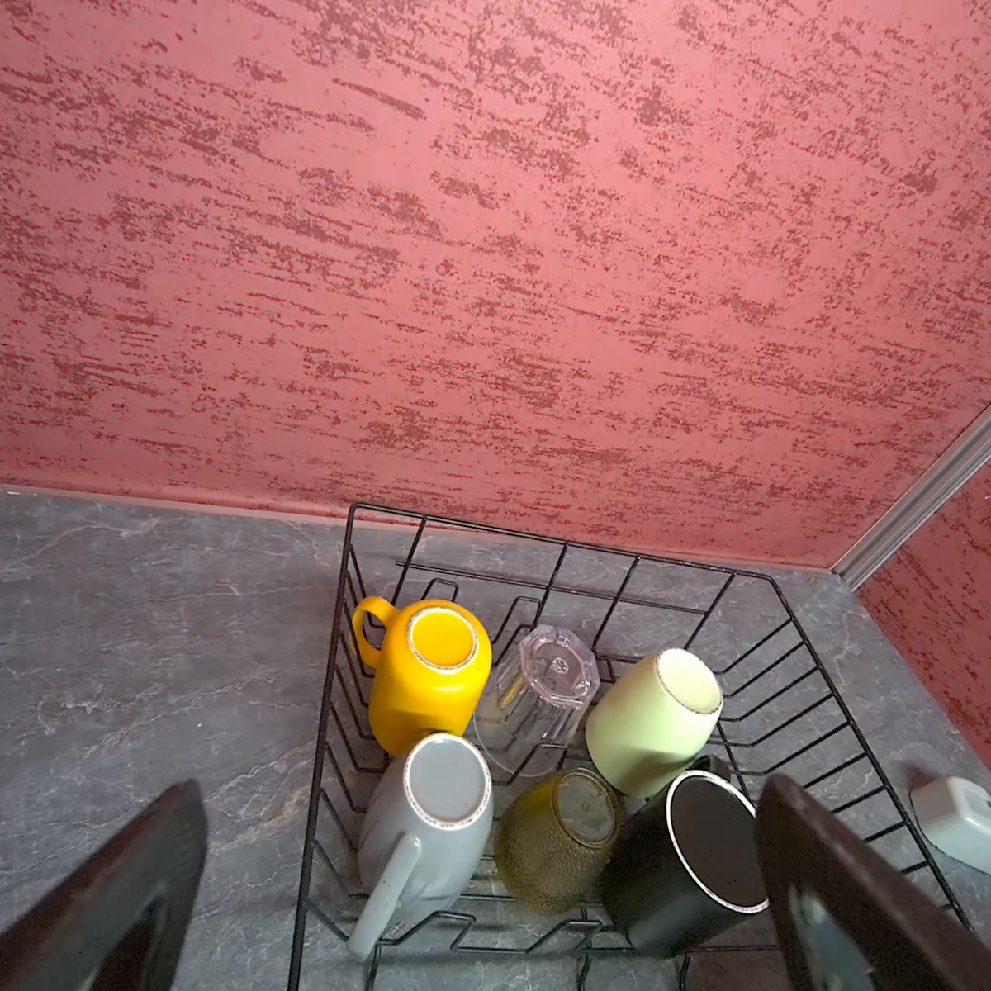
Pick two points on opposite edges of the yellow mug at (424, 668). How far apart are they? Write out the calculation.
True size ≈ 8.3 cm
Edges: (374, 678), (491, 657)
Size in the image = √((491 − 374)² + (678 − 657)²) = 119 px
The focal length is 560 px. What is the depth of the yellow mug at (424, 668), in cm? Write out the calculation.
Depth = focal length × true size / size in the image = 560 × 8.3 / 119 = 39.1 cm
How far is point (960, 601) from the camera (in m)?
0.771
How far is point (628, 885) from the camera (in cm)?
37.6
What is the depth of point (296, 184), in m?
0.422
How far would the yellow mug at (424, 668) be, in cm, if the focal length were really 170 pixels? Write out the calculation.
Depth = focal length × true size / size in the image = 170 × 8.3 / 119 = 11.9 cm
